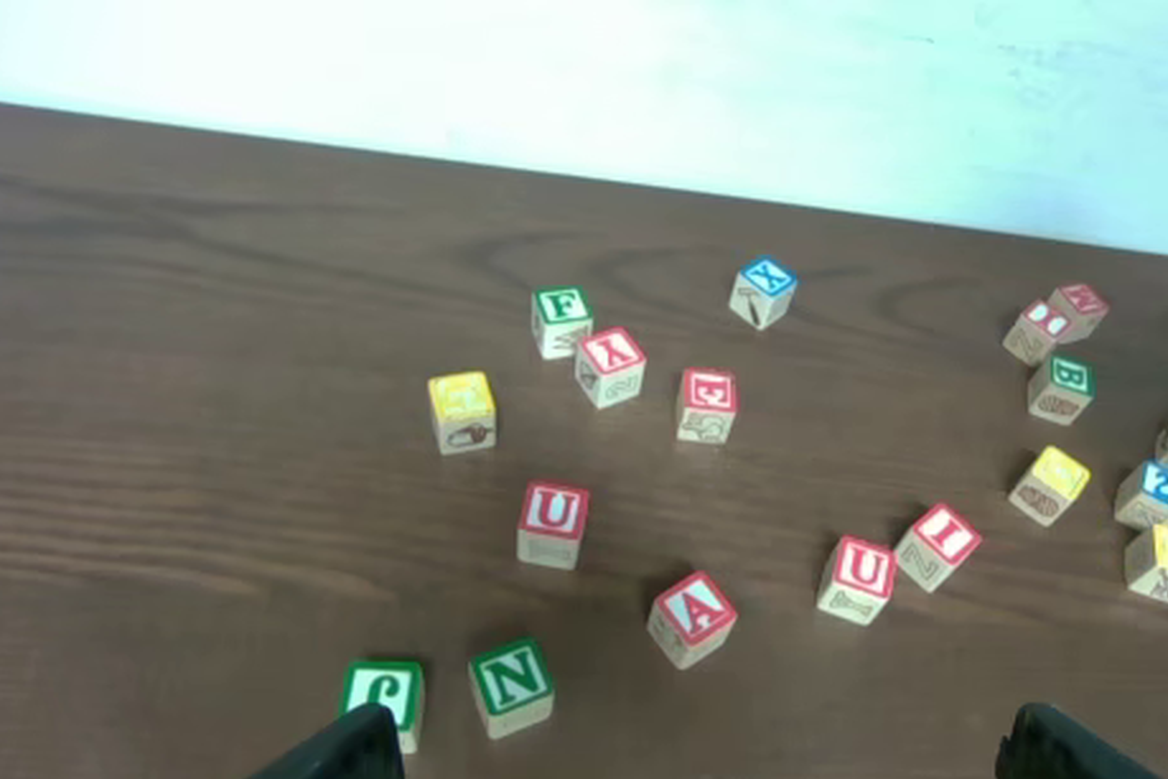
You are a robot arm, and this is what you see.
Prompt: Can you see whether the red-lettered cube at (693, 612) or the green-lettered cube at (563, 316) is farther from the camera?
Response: The green-lettered cube

